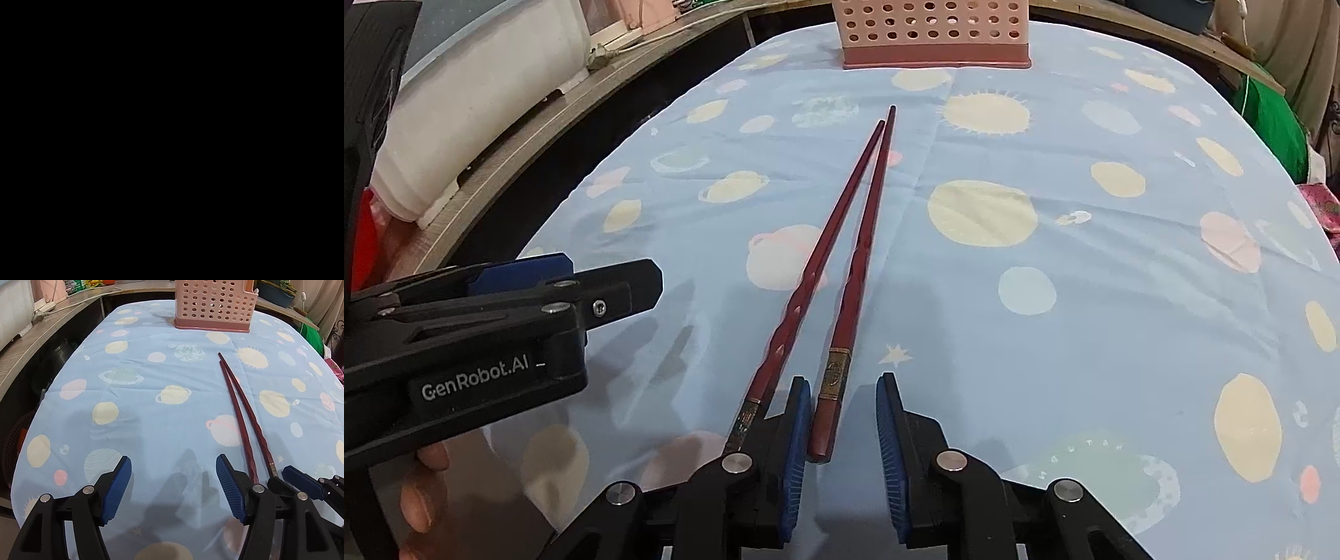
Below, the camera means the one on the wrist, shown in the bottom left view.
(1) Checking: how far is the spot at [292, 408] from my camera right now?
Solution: About 0.193 m.
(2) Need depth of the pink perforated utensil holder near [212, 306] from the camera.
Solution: About 0.268 m.
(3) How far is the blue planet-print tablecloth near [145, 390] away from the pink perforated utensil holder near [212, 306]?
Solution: About 0.238 m.
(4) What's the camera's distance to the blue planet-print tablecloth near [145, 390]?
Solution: About 0.206 m.
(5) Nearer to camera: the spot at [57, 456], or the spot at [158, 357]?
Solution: The spot at [57, 456].
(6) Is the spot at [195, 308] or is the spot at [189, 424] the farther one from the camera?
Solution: The spot at [195, 308].
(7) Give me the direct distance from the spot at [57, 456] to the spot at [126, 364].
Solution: About 0.168 m.
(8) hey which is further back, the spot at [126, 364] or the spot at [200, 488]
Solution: The spot at [126, 364].
